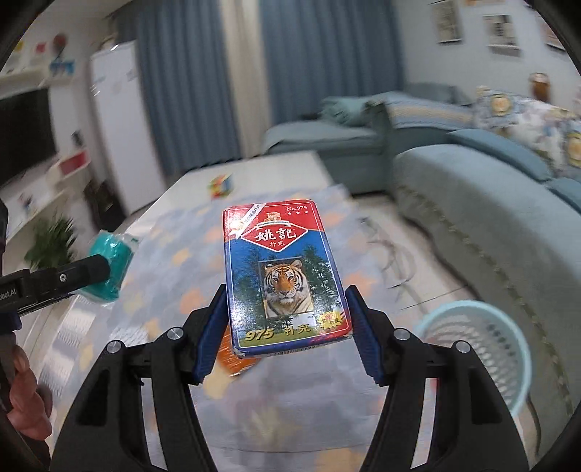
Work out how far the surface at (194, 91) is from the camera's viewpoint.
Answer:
Approx. 1.71 metres.
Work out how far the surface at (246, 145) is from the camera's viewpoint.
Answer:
Approx. 2.09 metres.
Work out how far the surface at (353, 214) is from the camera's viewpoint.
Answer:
Approx. 0.49 metres.
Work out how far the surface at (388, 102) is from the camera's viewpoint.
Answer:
Approx. 0.93 metres.
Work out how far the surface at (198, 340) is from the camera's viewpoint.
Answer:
Approx. 0.08 metres.
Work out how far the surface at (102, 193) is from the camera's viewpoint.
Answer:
Approx. 1.46 metres.
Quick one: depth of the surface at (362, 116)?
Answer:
Approx. 1.28 metres.
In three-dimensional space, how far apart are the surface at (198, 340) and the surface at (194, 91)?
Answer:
Approx. 2.37 metres.
